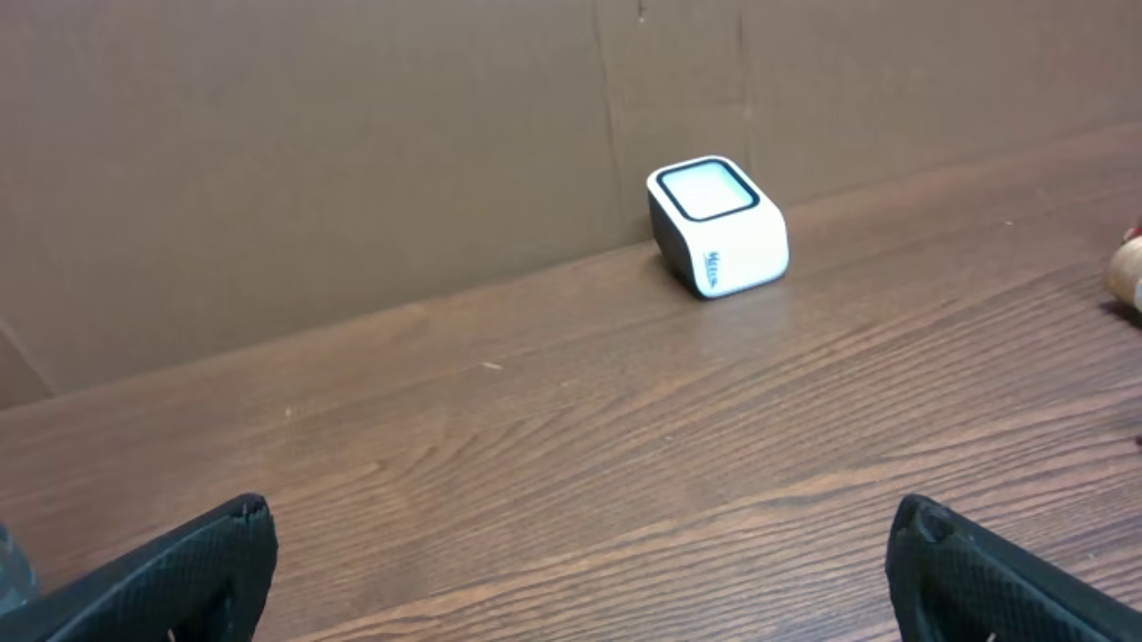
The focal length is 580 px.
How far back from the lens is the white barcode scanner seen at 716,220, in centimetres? Depth: 49.1 cm.
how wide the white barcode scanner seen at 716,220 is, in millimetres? 106 mm
